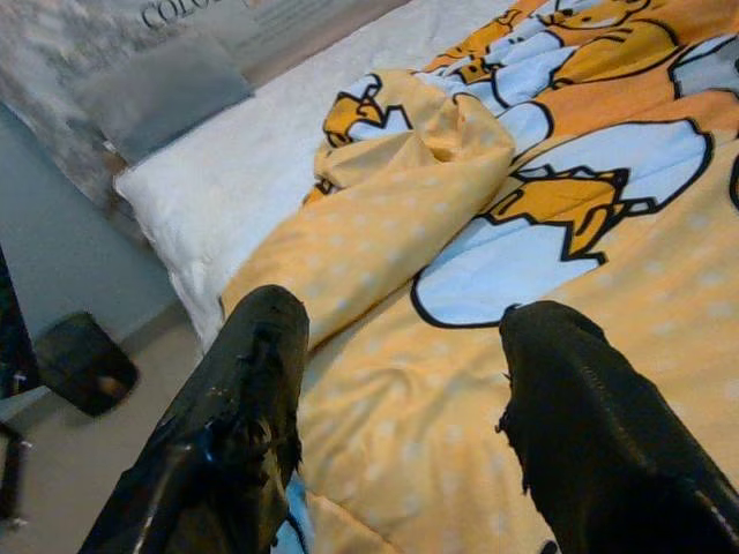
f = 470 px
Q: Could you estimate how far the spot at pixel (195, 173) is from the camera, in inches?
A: 36.9 inches
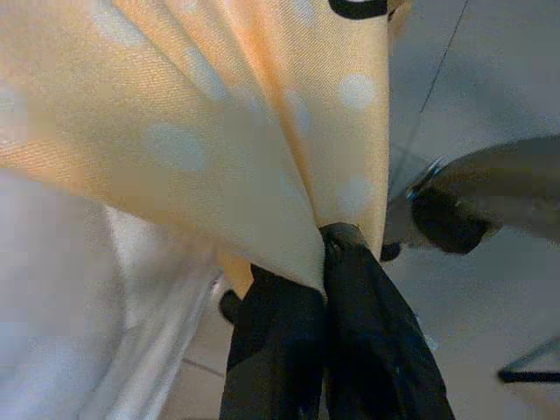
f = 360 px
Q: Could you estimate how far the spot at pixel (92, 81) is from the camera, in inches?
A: 2.3 inches
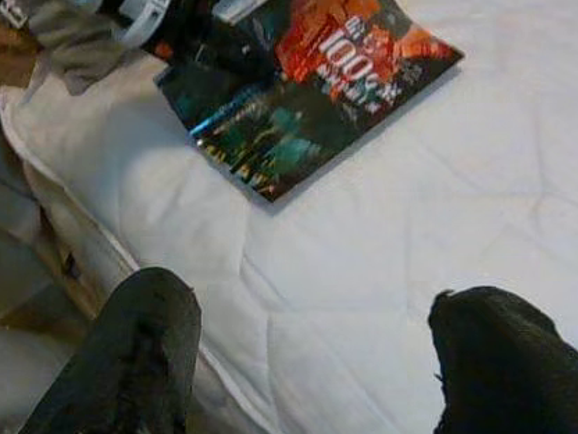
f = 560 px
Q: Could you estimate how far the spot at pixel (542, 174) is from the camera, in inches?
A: 14.8 inches
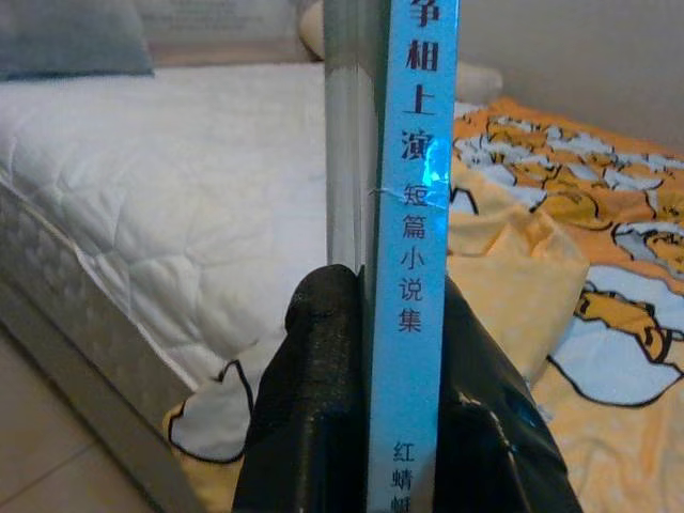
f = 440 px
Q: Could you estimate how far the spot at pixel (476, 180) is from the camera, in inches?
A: 21.3 inches
